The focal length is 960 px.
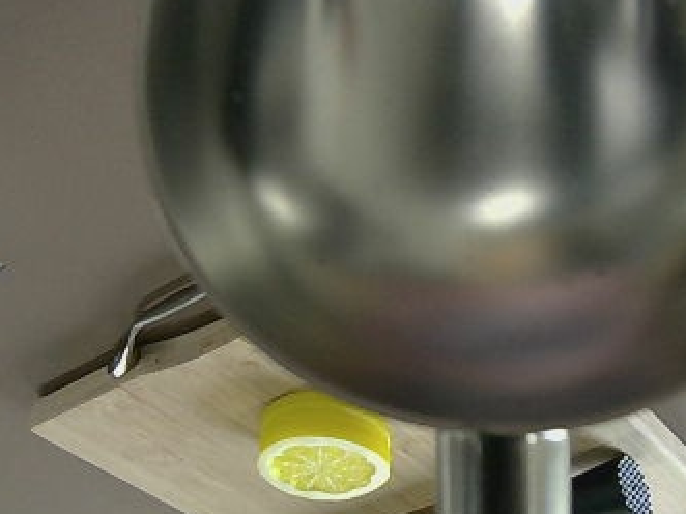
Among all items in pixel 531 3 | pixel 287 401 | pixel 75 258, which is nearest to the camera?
pixel 531 3

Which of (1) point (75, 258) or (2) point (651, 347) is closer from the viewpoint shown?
(2) point (651, 347)

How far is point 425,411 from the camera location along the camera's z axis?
0.113 meters

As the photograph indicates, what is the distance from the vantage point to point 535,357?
106mm

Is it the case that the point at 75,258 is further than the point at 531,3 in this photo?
Yes

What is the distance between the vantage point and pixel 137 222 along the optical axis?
36.9cm

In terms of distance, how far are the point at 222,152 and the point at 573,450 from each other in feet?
1.200

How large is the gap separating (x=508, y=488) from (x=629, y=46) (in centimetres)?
5.1

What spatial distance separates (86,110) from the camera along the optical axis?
330 millimetres

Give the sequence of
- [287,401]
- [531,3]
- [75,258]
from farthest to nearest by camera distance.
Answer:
[287,401], [75,258], [531,3]

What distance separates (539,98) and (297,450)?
1.081 feet

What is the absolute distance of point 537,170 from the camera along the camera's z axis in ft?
0.336

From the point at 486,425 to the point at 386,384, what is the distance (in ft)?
0.041

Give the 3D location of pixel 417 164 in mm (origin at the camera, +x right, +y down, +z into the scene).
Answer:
(8, -10, 103)

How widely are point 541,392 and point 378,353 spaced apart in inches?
0.76

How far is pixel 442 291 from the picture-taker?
104 millimetres

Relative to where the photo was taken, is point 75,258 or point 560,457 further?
point 75,258

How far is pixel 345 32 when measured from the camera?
0.103 meters

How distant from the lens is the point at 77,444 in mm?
461

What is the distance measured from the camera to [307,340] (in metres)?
0.115

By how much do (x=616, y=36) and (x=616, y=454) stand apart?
371mm

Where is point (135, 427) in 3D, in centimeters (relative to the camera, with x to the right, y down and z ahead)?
(-9.5, 7.9, 44.6)

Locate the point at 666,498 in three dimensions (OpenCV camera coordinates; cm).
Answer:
(16.2, 12.1, 46.7)
